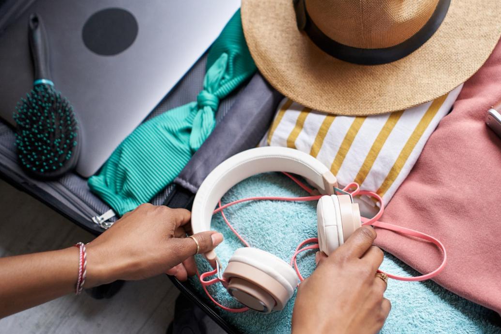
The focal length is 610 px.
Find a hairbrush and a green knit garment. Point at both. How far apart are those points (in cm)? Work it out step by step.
Hairbrush: at (44, 118), depth ~ 72.8 cm
Green knit garment: at (174, 129), depth ~ 75.3 cm
Gap in the image plane ~ 14.9 cm
Depth gap = 75.3 - 72.8 = 2.5 cm
Total distance = sqrt(gap in the image plane**2 + depth gap**2) = sqrt(14.9**2 + 2.5**2) = 15.1 cm
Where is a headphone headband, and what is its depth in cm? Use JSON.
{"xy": [250, 168], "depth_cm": 71.5}
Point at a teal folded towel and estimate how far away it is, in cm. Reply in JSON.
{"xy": [416, 330], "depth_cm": 67.6}
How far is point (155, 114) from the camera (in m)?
0.783
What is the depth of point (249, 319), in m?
0.705
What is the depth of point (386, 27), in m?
0.663
